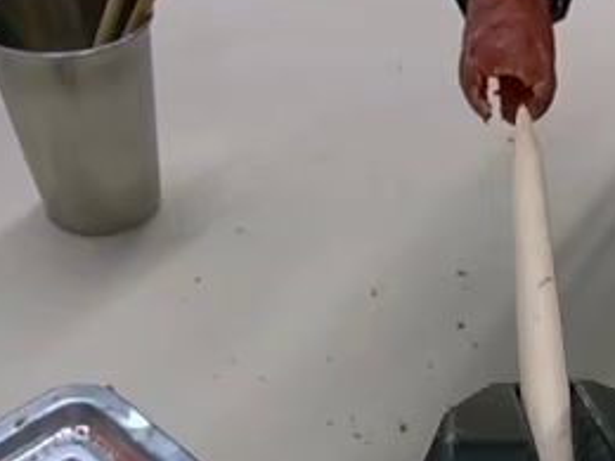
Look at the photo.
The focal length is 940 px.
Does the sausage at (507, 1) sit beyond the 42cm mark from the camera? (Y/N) N
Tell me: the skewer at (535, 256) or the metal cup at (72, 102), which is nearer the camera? skewer
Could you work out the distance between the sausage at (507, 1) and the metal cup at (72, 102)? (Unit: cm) 23.1
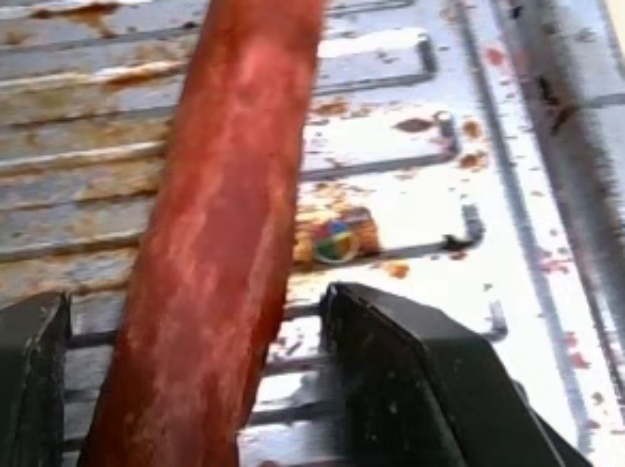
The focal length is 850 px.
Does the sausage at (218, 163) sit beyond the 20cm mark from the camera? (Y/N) N
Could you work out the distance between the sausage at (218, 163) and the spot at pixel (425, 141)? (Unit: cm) 3.6
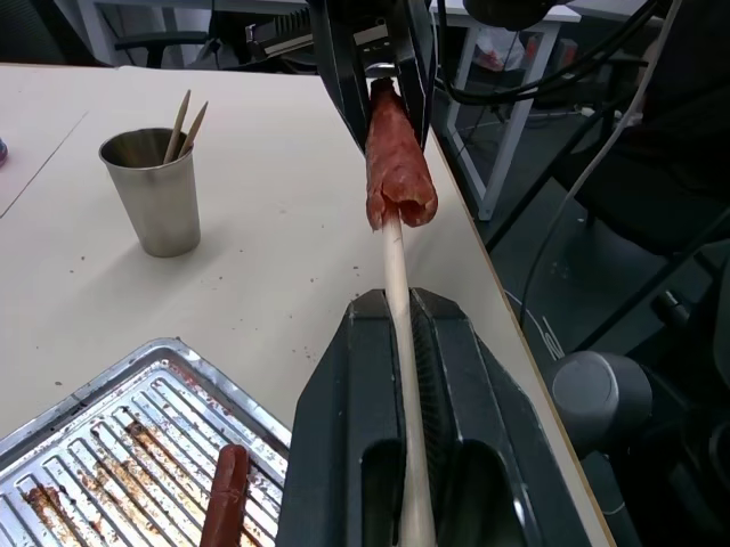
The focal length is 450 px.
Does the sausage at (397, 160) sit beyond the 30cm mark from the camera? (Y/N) N
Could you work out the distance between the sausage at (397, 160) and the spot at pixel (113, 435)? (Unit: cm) 21.4
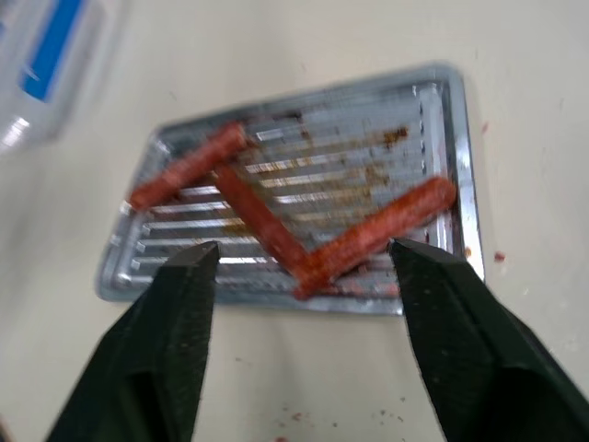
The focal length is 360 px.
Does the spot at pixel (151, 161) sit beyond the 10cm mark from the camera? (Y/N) Y
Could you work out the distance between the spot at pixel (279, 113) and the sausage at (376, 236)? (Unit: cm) 12.3
